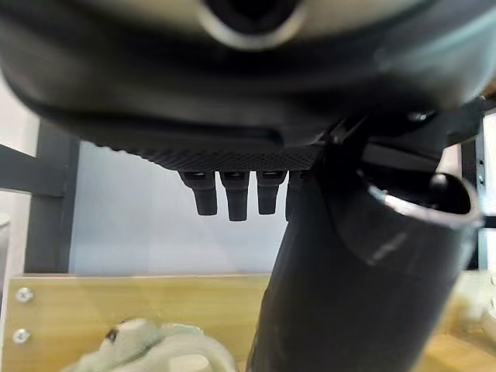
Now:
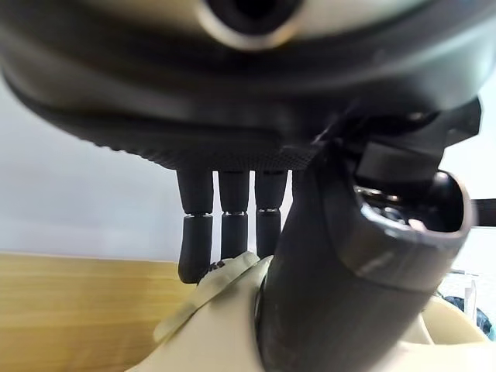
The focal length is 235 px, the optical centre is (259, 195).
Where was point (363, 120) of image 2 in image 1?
on the gripper
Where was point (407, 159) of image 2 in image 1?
on the gripper
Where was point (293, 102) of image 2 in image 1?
on the gripper
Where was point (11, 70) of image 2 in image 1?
on the gripper
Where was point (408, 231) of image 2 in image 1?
moved
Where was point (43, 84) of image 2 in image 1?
on the gripper
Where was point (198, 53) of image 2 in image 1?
on the gripper
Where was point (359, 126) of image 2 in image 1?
on the gripper
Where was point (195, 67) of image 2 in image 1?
on the gripper
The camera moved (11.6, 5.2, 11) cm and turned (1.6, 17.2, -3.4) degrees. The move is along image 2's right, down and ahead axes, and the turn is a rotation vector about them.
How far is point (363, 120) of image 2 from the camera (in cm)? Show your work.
Match in image 1: it moves with the camera, so can't triangulate
Estimated depth ≈ 5.5 cm
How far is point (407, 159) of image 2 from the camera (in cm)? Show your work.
Match in image 1: it moves with the camera, so can't triangulate
Estimated depth ≈ 5.5 cm
